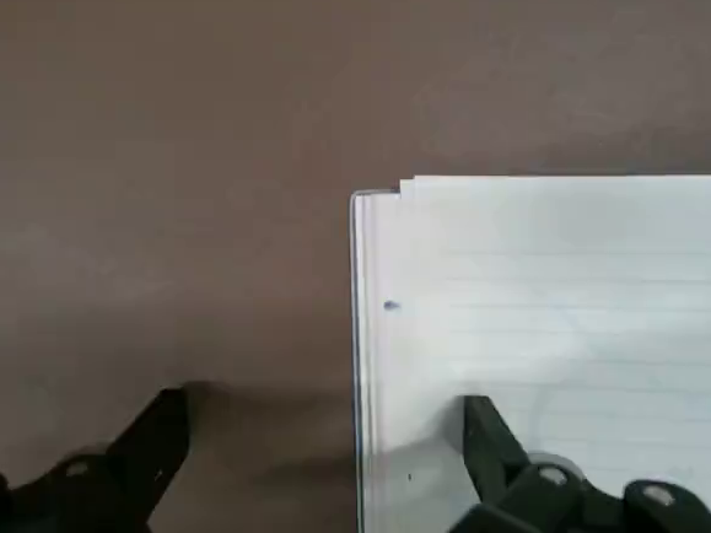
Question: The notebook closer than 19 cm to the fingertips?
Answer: yes

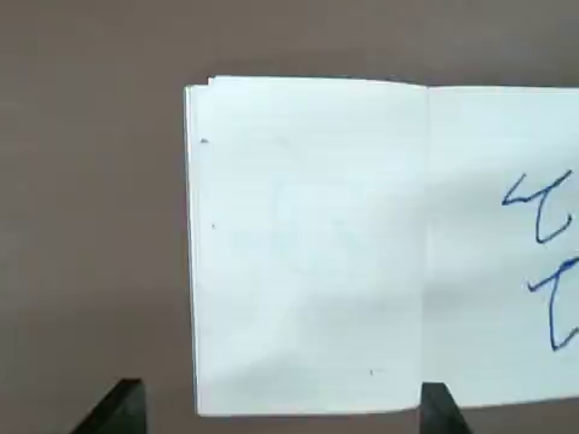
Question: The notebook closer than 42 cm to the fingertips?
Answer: yes

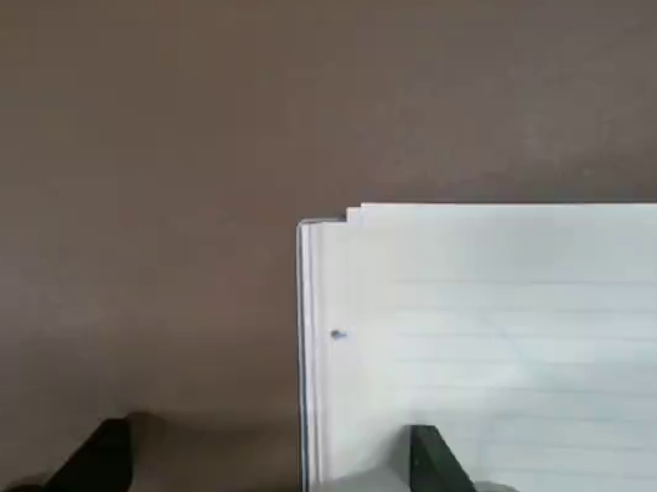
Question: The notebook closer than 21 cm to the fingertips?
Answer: yes

